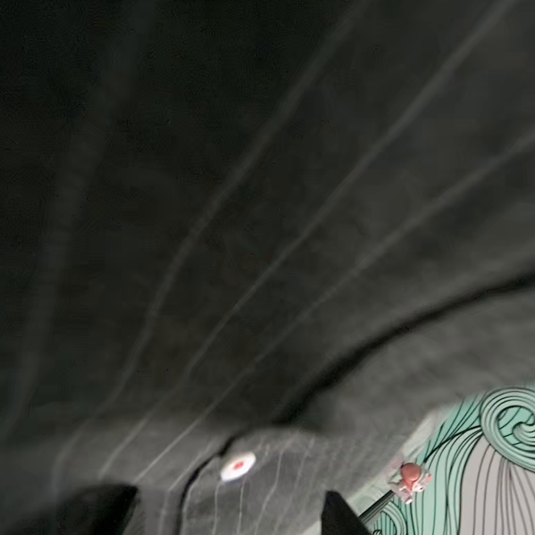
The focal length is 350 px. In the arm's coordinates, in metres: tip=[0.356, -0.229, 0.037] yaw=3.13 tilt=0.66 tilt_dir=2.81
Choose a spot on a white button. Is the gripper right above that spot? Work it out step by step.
White button: at (243, 461)
Where the gripper would land: (200, 467)
Error right in the image ≈ 0.015 m
Error up in the image ≈ -0.010 m
Image right, in the arm's axes = (cos(yaw), sin(yaw)) = (cos(3.13), sin(3.13)) = (-1.000, 0.012)
Image up, in the arm's axes = (-sin(yaw), cos(yaw)) = (-0.012, -1.000)
Move = error right · image right + error up · image up = 0.015 · (-1.000, 0.012) + (-0.010) · (-0.012, -1.000) = (-0.015, 0.010) m
Target = tip + move = (0.356, -0.229) + (-0.015, 0.010) = (0.341, -0.219) m
Distance to move = √((-0.015)² + 0.010²) = 0.018 m
Lined up (within 0.02 m)? 0.018 < 0.02, so yes
